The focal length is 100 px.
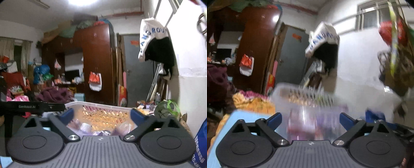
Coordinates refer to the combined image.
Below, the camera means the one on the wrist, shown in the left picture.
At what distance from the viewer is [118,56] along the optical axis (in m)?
2.58

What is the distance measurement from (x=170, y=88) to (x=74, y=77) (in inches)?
102.23

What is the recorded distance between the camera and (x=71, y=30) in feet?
8.08

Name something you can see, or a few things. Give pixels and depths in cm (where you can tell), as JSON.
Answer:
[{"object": "green bag", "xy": [166, 108]}, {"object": "blue bag", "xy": [200, 144]}, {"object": "wardrobe", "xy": [95, 64], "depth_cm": 240.6}, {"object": "basket", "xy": [101, 107], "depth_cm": 34.9}]

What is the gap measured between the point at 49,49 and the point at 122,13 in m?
2.74

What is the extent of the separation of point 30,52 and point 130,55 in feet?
12.00

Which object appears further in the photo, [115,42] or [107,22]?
[115,42]

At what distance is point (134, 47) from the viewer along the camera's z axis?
232.7 cm

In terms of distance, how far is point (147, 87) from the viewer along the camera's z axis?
2372 millimetres

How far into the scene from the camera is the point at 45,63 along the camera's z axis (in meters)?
2.99

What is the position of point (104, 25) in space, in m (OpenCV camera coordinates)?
(0.035, -1.608, 2.189)

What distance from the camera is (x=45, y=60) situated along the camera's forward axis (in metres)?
2.98

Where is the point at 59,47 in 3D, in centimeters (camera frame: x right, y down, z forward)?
(-138.1, -124.7, 271.3)

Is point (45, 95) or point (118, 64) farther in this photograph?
point (118, 64)

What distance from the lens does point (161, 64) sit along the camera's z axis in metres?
1.02

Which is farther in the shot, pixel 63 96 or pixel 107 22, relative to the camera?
pixel 107 22

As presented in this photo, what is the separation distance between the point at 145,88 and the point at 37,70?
11.209 feet

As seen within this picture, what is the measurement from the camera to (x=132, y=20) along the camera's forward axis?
239.8 cm
